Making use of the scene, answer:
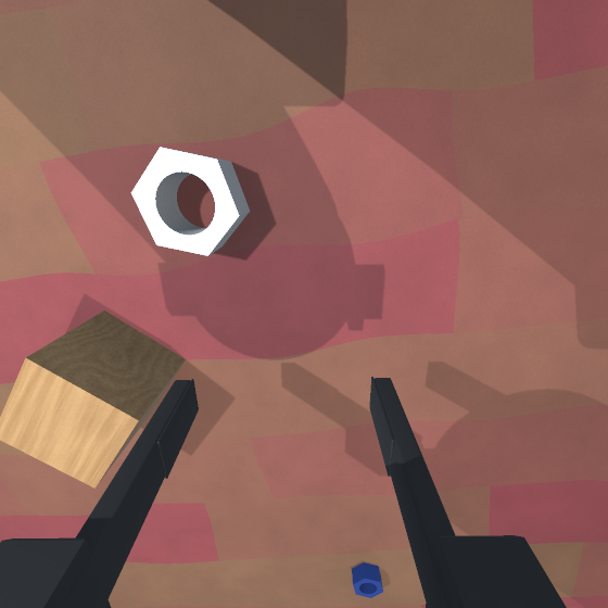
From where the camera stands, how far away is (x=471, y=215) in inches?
5.80

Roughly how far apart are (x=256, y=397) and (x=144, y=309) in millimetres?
78

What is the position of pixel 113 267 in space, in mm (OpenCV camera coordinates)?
(-96, -18, 167)

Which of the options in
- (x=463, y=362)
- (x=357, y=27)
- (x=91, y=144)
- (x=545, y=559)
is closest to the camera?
(x=357, y=27)

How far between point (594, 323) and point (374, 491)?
15.4cm

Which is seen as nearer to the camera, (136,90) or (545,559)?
(136,90)

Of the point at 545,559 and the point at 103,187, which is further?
the point at 545,559

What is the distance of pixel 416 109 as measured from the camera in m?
0.134

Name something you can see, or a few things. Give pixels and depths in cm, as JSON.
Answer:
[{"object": "cube", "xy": [87, 396], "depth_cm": 13.5}, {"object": "nut", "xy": [167, 212], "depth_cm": 14.3}]

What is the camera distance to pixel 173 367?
173 mm

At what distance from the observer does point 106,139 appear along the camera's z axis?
14.6cm

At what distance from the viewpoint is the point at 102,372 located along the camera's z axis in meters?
0.145

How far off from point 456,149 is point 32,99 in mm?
182

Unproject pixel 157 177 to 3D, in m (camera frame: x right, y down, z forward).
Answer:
(-0.057, -0.050, 0.130)

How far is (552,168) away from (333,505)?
221 mm

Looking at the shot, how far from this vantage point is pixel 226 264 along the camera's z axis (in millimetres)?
163

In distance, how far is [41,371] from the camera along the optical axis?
0.432 feet

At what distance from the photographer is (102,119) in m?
0.143
